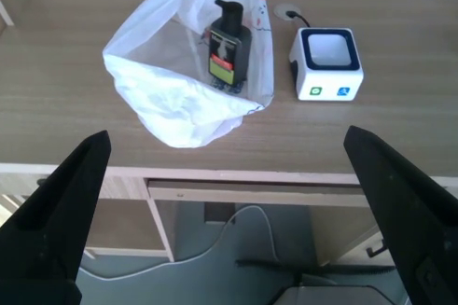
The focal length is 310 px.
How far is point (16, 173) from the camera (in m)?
0.486
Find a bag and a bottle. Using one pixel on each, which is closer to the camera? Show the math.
Bag: pixel (188, 105), depth ≈ 39.3 cm
Bottle: pixel (229, 34), depth ≈ 45.5 cm
Comparison: 39.3 < 45.5
Closer: bag
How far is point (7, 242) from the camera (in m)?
0.077
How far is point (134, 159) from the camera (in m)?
0.450
